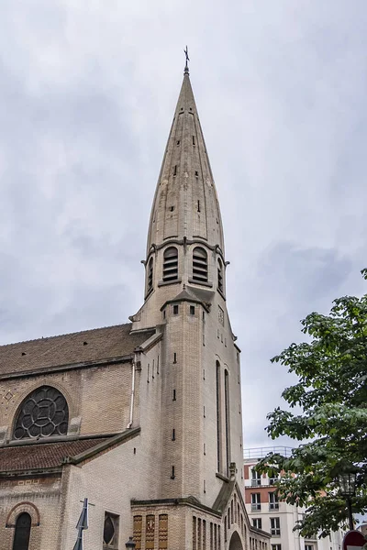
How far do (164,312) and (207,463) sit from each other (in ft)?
30.9

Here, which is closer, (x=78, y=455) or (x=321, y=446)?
(x=321, y=446)

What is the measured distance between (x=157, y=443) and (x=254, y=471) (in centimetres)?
1704

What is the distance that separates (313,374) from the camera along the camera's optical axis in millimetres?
15609

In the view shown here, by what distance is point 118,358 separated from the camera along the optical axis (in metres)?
32.1

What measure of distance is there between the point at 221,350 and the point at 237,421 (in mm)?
4743

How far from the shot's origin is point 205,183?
4384cm

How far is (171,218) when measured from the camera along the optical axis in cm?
4150

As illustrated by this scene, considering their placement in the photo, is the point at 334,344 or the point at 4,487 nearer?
the point at 334,344

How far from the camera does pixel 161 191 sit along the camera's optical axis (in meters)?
43.8

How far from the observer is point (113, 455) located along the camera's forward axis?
27141mm

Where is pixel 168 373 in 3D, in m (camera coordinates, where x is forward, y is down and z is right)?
(33.41, 5.72, -0.88)

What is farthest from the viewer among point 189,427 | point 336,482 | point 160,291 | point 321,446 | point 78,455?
point 160,291

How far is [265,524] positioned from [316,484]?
4769 centimetres

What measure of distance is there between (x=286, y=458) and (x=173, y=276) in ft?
83.1

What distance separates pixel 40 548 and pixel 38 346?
19663mm

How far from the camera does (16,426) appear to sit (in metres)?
34.0

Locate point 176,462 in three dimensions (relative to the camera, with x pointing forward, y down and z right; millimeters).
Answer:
(30578, 9964, -365)

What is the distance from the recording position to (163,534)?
1044 inches

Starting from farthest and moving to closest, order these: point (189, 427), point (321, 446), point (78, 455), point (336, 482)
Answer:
point (189, 427) → point (78, 455) → point (336, 482) → point (321, 446)

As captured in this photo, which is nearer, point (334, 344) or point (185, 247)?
point (334, 344)

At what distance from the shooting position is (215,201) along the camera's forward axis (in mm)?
43969

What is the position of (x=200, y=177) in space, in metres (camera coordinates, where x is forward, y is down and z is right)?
(43.88, -7.45, 1.29)
